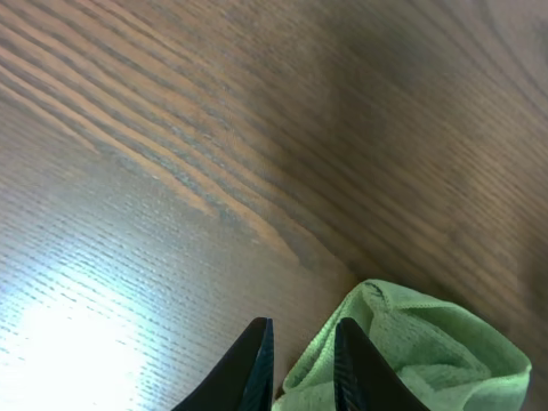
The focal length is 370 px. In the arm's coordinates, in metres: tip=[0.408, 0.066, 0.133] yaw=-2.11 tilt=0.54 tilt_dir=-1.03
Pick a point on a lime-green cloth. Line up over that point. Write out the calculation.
Lime-green cloth: at (461, 367)
Spot straight below the gripper: (236, 263)
Gap right in the image: about 0.150 m
Gap up in the image: about -0.072 m
Image right, in the arm's axes = (cos(yaw), sin(yaw)) = (cos(-2.11), sin(-2.11)) = (-0.513, -0.858)
Image up, in the arm's axes = (-sin(yaw), cos(yaw)) = (0.858, -0.513)
Move = gap right * image right + gap up * image up = 0.150 * (-0.513, -0.858) + (-0.072) * (0.858, -0.513) = (-0.139, -0.092) m
New position = tip + move = (0.408, 0.066) + (-0.139, -0.092) = (0.269, -0.026) m
Distance to move = sqrt((-0.139)^2 + (-0.092)^2) = 0.167 m
Lined up already (within 0.02 m)? 0.167 >= 0.02, so no
